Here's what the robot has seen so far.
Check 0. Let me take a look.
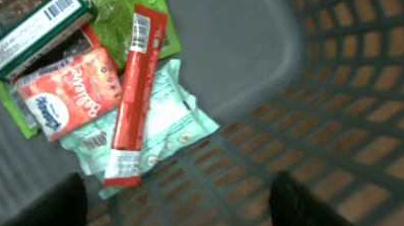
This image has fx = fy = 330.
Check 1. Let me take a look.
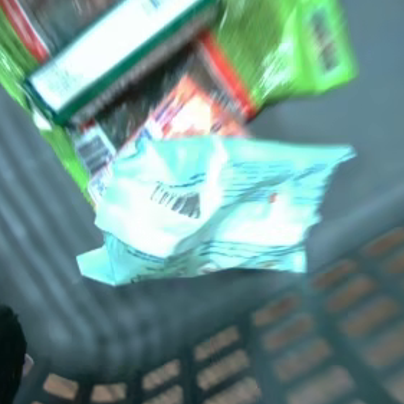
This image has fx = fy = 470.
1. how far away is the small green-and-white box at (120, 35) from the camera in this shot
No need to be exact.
199 millimeters.
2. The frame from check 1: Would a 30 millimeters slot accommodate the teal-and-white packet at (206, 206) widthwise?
No.
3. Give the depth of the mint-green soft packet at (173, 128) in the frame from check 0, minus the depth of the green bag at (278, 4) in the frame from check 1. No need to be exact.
52 millimeters.
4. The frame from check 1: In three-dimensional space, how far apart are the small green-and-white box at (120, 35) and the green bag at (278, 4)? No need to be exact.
86 millimeters.
